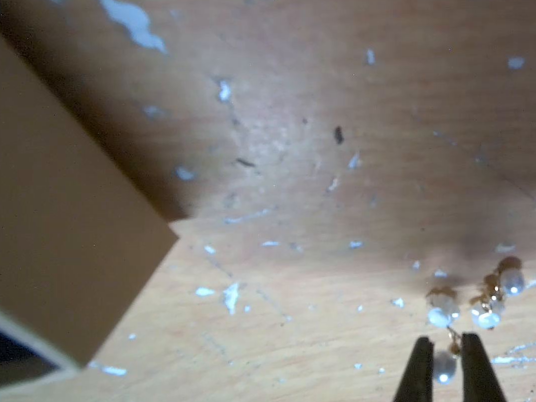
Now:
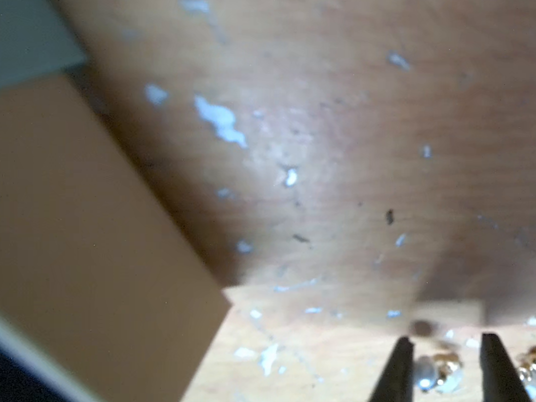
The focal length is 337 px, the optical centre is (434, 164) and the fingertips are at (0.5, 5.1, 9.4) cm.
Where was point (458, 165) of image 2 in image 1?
[406, 72]
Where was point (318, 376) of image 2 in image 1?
[286, 314]
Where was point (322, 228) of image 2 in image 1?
[267, 150]
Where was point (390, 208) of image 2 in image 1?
[337, 125]
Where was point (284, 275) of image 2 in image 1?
[233, 205]
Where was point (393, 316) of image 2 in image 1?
[355, 247]
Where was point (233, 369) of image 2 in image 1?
[196, 310]
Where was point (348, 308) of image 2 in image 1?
[307, 240]
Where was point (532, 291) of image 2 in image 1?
[498, 216]
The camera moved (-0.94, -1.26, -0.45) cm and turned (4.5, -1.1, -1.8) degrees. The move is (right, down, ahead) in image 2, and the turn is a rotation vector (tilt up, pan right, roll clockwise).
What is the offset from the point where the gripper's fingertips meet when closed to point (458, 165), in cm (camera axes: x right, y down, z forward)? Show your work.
Same point in image 1: (406, 72)
Lens distortion: small, but non-square pixels can throw off triangulation
Estimated depth ≈ 7.6 cm
Right of the camera = (x - centre x) · depth / focal length = (458 - 434) · 7.6 / 337 = 0.5 cm
Down from the camera = (y - centre y) · depth / focal length = (165 - 164) · 7.6 / 337 = 0.0 cm
Offset = (right, down, depth) - fingertips = (0.5, 0.0, 7.6) - (0.5, 5.1, 9.4) = (0.0, -5.1, -1.8) cm
Is that point where the fingertips would close? no
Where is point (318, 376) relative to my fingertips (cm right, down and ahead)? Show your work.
Same point in image 1: (286, 314)
Lens distortion: small
With the camera's turn undone = (286, 314) rotated by (-4.5, 1.1, 1.8) degrees = (283, 341)
Shift in x = 283 - 318 = -35 px
Pixels from centre = 283 - 434 = -151 px
Depth = (focal length · move right - pixels from centre · move ahead) / shift = (337 · (-0.94) - (-151) · (-0.45)) / (-35) = (-316.78 - 67.95) / (-35) = -384.73 / (-35) = 11.0 cm
Right of the camera ≈ -3.8 cm
Down from the camera ≈ 6.5 cm
Offset = (right, down, depth) - fingertips = (-3.8, 6.5, 11.0) - (0.5, 5.1, 9.4) = (-4.3, 1.4, 1.6) cm
Is that point where the fingertips would close? no
